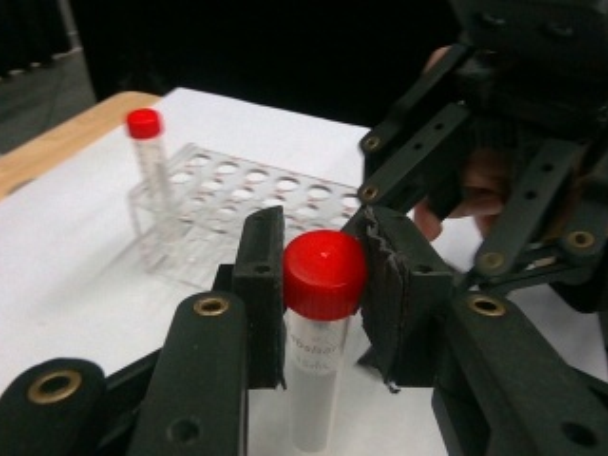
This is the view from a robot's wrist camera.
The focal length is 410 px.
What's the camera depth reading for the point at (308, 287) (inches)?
I'd estimate 3.5 in.
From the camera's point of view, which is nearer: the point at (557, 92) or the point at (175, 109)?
I'd say the point at (557, 92).
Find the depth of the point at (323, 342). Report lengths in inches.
Estimated at 3.9 in.
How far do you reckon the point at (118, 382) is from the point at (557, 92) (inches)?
About 5.8 in, straight-line.
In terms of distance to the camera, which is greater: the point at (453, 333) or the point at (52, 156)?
The point at (52, 156) sits farther back.
